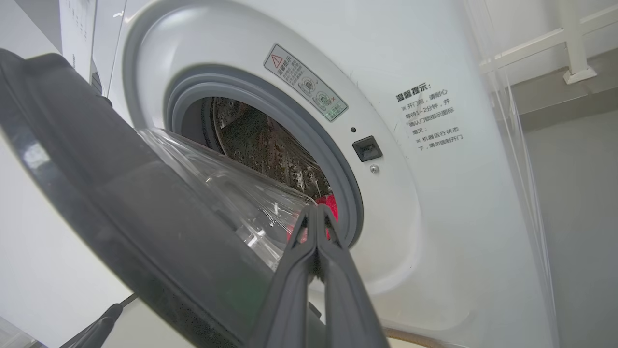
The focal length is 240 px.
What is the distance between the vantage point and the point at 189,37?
242mm

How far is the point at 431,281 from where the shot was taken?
277 mm

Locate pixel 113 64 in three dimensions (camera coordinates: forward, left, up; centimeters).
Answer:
(31.5, 27.0, 17.8)

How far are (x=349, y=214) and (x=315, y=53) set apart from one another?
0.597 ft

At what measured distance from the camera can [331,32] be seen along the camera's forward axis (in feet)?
0.525

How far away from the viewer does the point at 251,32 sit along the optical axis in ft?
0.678

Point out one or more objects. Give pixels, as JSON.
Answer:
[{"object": "ajar washing machine door", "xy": [121, 202]}]

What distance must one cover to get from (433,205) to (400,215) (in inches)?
2.04

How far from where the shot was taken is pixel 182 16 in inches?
8.94

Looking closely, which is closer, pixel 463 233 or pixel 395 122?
pixel 395 122

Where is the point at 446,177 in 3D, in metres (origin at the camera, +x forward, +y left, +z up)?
(0.186, -0.109, 0.012)

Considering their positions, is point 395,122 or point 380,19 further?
point 395,122

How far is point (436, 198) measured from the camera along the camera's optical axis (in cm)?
20.3

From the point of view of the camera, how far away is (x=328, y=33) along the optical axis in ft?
0.529

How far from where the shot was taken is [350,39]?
15.7 centimetres

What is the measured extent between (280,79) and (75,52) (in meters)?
0.384

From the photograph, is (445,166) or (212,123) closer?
(445,166)
